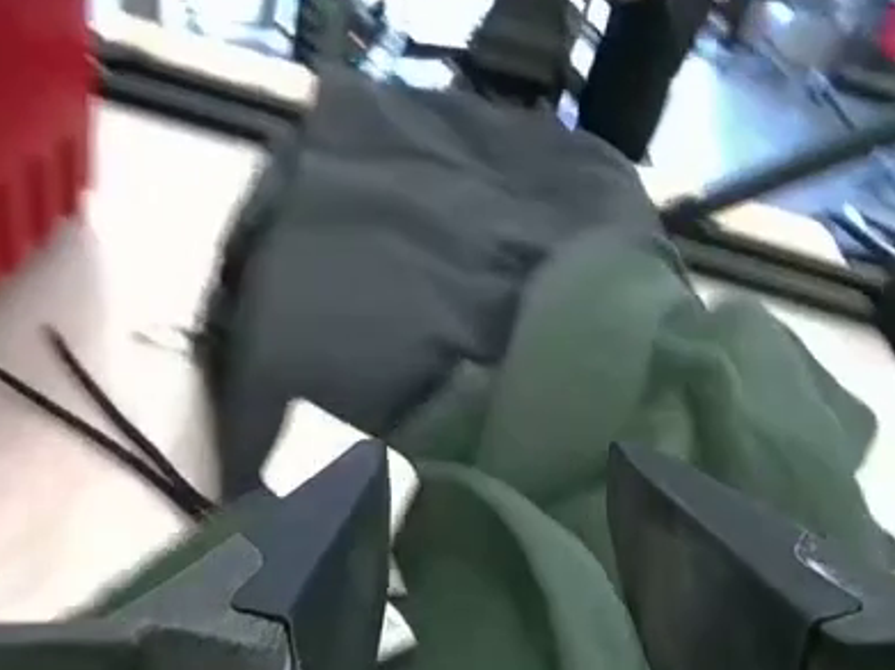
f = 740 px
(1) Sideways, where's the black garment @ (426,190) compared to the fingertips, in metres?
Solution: About 0.013m to the left, I think.
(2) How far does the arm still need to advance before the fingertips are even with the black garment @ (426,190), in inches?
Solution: Looks like 10.2in.
